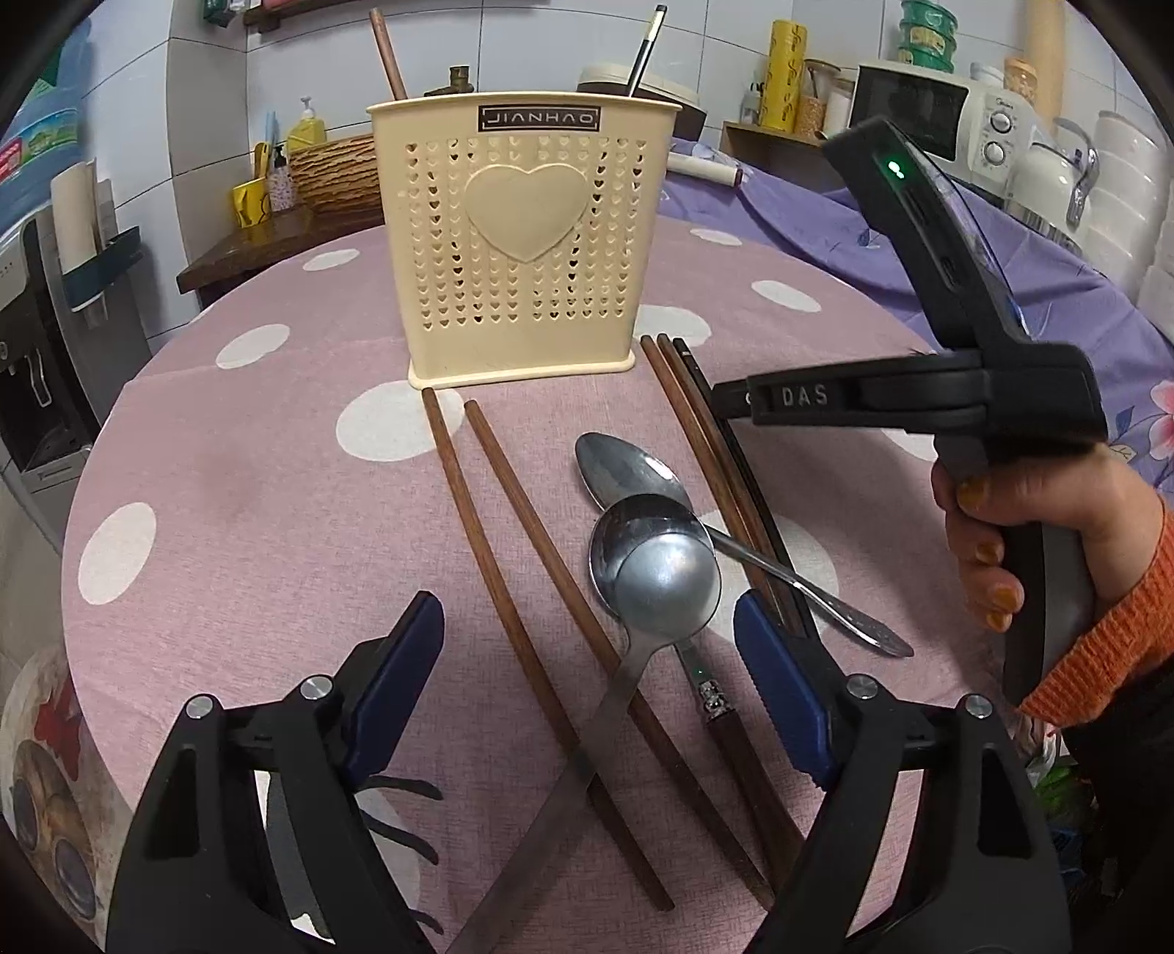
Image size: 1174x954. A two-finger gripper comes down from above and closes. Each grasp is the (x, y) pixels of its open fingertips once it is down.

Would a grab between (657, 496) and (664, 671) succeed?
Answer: No

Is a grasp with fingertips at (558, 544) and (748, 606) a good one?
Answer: Yes

